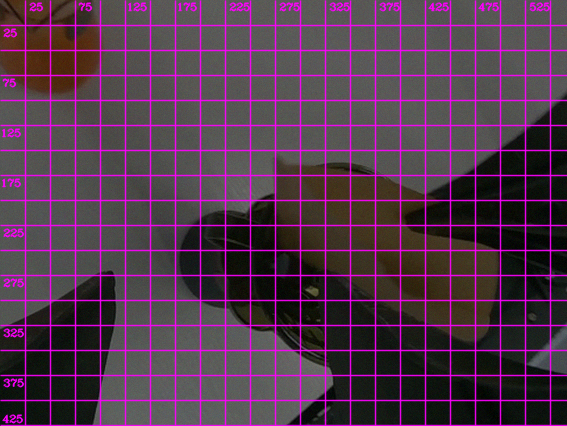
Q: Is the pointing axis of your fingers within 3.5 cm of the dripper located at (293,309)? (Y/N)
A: N
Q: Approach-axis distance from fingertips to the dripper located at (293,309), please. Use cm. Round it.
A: About 3 cm
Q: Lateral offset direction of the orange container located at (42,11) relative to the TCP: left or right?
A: Left
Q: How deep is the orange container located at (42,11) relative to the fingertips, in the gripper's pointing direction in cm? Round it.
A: About 23 cm
